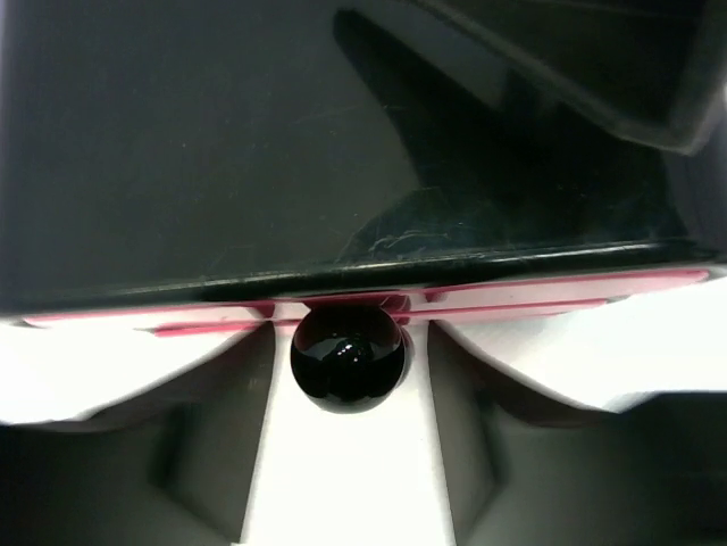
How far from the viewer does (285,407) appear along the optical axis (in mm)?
267

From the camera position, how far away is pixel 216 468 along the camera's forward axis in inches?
3.46

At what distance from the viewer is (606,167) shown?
8.4cm

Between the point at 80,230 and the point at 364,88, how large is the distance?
69 millimetres

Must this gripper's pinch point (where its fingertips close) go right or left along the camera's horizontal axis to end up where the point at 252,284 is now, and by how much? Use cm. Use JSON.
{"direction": "left", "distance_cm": 1.7}

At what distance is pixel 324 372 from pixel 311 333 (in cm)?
1.0

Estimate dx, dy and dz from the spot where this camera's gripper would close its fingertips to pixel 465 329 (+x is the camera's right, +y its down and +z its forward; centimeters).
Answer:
(6.4, 1.3, 11.3)

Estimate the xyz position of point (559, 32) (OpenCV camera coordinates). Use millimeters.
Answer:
(26, -34, 60)

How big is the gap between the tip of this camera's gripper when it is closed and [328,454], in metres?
0.141

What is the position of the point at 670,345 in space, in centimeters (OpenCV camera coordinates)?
(17.0, 3.7, 24.6)

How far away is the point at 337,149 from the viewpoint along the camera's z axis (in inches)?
3.59

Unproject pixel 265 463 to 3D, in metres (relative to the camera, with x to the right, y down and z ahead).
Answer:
(-0.060, 0.110, 0.264)

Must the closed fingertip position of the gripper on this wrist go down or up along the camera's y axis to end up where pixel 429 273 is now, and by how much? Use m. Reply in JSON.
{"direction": "up", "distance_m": 0.017}

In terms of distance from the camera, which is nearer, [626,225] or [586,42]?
[586,42]

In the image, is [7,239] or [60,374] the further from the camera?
[60,374]

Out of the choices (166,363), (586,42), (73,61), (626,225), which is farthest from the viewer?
(166,363)

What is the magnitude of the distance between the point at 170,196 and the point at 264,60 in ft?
0.118

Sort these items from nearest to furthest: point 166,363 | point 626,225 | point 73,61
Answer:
point 626,225 < point 73,61 < point 166,363

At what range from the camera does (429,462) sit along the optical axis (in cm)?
25.2

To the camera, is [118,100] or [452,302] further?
[452,302]

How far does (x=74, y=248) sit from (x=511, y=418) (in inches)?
3.74

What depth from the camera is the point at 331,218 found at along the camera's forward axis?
0.292 feet

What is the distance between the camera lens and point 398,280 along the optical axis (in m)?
0.087

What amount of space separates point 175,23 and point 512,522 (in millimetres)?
121

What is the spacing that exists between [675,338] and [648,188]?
208 mm

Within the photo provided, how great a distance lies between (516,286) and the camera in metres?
0.092

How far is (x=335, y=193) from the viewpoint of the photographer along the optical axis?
90mm
